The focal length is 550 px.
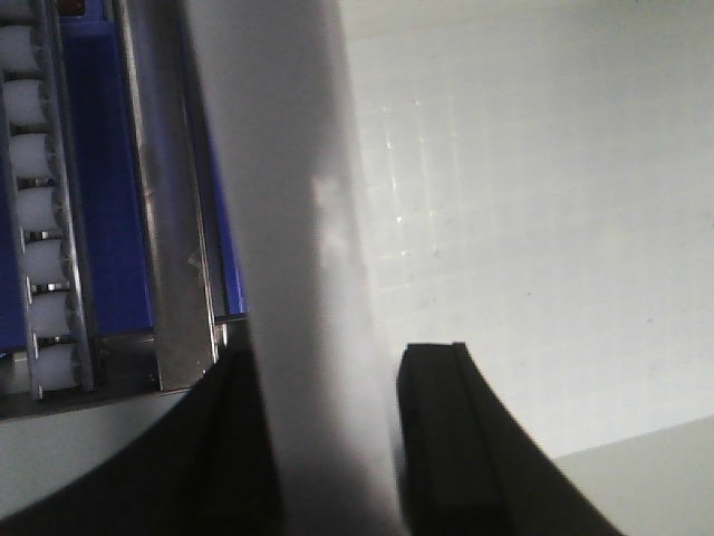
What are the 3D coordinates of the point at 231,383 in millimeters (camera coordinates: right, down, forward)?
(-20, 24, 97)

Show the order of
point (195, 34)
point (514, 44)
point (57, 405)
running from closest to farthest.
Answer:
1. point (195, 34)
2. point (514, 44)
3. point (57, 405)

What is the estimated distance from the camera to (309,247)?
0.063 m

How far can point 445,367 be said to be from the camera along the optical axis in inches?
3.86

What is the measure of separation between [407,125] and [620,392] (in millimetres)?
196

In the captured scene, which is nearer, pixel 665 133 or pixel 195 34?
pixel 195 34

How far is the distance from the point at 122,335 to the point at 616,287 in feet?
1.046

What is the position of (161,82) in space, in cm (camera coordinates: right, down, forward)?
(-12.1, -10.8, 36.7)

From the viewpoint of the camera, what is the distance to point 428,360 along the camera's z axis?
0.330 feet

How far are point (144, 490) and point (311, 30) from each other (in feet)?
0.190

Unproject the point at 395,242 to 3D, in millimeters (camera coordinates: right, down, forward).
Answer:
(27, -1, 290)

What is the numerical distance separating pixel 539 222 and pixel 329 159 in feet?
0.864

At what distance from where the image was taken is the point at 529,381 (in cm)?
30.6

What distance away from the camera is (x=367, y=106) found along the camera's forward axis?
0.918ft

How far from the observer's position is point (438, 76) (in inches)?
11.20

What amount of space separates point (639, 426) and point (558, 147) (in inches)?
6.64

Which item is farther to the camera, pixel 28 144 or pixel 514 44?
pixel 28 144

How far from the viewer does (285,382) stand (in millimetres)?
68

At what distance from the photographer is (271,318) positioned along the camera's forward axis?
0.064 m

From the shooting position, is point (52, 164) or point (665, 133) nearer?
point (665, 133)

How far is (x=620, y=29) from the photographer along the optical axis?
11.66 inches

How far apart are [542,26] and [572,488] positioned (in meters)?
0.273

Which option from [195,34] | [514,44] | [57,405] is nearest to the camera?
[195,34]
